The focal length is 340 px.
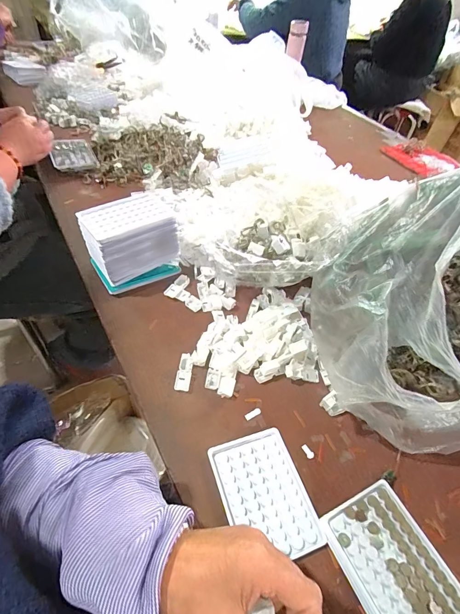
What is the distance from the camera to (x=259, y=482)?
1.294ft

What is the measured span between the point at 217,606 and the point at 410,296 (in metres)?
0.406

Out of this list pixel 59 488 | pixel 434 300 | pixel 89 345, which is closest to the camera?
pixel 59 488

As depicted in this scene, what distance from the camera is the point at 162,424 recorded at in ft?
1.396

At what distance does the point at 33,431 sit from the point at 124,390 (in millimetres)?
641

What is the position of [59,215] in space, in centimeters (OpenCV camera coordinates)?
(-34.9, -18.6, 68.7)

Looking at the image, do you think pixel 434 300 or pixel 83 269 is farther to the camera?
pixel 83 269

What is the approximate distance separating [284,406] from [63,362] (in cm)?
88.8

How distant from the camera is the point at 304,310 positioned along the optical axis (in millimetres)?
588

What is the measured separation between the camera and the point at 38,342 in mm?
1118

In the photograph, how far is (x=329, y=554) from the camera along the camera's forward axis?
357mm

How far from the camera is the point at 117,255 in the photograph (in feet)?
1.679

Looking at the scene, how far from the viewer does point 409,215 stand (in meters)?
0.488

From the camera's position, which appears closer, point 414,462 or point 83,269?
point 414,462

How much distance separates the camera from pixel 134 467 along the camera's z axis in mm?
310

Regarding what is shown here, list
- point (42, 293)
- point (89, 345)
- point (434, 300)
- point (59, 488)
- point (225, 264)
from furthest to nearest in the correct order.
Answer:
point (89, 345) > point (42, 293) > point (225, 264) > point (434, 300) > point (59, 488)

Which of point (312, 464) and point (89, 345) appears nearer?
point (312, 464)

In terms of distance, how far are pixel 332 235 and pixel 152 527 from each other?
1.526 feet

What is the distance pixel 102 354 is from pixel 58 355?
147 mm

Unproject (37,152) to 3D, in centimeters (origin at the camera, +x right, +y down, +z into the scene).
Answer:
(-40.8, -32.8, 71.3)

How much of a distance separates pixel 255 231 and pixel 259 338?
0.707 feet

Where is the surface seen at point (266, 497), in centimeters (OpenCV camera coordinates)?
(4.2, 21.7, 38.4)

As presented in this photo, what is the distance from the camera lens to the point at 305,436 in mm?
443
